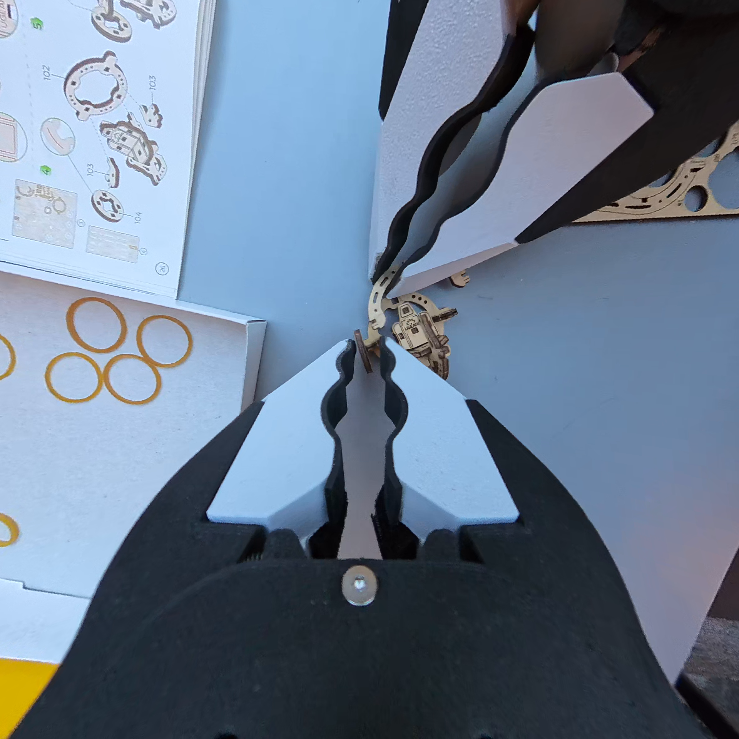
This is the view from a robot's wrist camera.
In this image, which is closer: the instruction booklet at [168, 160] or the grey table at [560, 400]?
The instruction booklet

please estimate depth for the cut-out wooden sheet at [679, 200]
Approx. 164 mm

What distance is the white box at [160, 440] from the camera at?
Approx. 172 mm

Which would the camera see as farther away: the surface at [74, 495] or the surface at [175, 42]?
The surface at [74, 495]

How far is it from the white box at [160, 440] over to the cut-out wooden sheet at [679, 200]?
Approx. 309 mm

